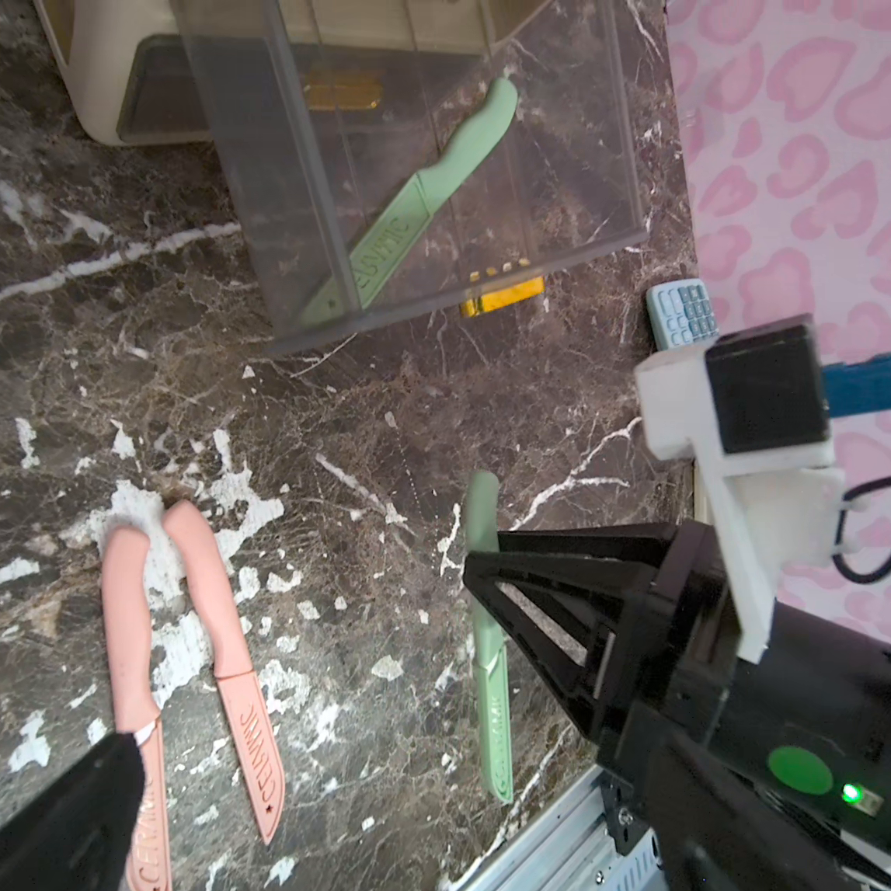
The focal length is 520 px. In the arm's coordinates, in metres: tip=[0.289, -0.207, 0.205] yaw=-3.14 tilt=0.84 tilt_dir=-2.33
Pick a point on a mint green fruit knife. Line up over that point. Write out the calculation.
Mint green fruit knife: at (481, 509)
Going straight down, the gripper lands at: (149, 618)
Gap right in the image ~ 0.116 m
Gap up in the image ~ 0.046 m
Image right, in the arm's axes = (cos(yaw), sin(yaw)) = (cos(-3.14), sin(-3.14)) = (-1.000, -0.002)
Image up, in the arm's axes = (-sin(yaw), cos(yaw)) = (0.002, -1.000)
Move = gap right * image right + gap up * image up = 0.116 * (-1.000, -0.002) + 0.046 * (0.002, -1.000) = (-0.116, -0.046) m
New position = tip + move = (0.289, -0.207) + (-0.116, -0.046) = (0.173, -0.253) m
Length of the move = sqrt((-0.116)**2 + (-0.046)**2) = 0.125 m
Lined up before the move (within 0.02 m)? 0.125 >= 0.02, so no
